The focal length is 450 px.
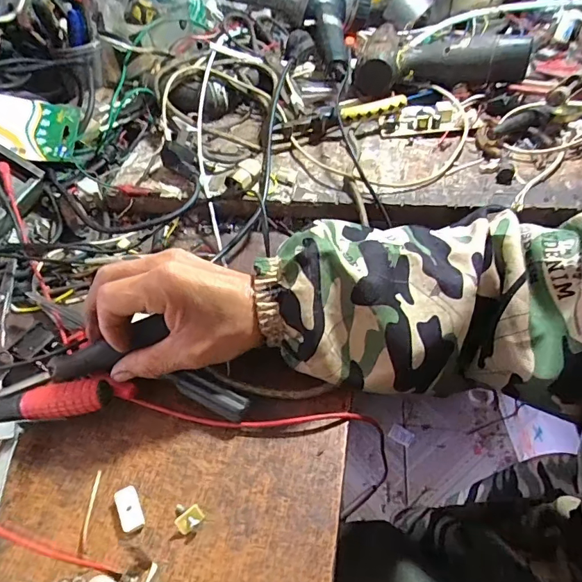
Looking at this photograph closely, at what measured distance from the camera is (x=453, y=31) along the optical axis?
0.72 m

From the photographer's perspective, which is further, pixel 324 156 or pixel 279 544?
pixel 324 156

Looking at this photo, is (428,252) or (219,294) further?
(428,252)

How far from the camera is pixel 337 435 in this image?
312mm

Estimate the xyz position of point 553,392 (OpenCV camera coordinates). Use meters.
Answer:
(0.200, 0.078, 0.345)

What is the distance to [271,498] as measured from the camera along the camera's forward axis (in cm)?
28.6

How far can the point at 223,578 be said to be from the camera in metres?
0.26

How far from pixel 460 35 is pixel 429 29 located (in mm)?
53

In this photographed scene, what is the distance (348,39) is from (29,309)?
56.9cm

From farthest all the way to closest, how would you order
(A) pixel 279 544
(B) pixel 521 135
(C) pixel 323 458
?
(B) pixel 521 135
(C) pixel 323 458
(A) pixel 279 544

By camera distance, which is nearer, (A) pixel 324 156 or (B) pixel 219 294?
(B) pixel 219 294

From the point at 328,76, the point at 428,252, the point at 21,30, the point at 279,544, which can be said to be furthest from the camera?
the point at 21,30

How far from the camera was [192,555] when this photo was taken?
0.868ft

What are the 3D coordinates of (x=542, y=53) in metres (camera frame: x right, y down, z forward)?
(0.365, -0.345, 0.655)

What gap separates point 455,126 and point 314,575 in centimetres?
47.7

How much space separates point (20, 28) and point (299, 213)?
53.6 cm

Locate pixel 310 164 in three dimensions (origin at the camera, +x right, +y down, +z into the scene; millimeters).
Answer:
(21, -137, 485)

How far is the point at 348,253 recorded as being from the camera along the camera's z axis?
0.33 metres

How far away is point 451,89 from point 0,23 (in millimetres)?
624

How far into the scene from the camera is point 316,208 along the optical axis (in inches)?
17.83

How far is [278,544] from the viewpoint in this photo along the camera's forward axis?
267 mm

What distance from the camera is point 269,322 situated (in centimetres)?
31.1
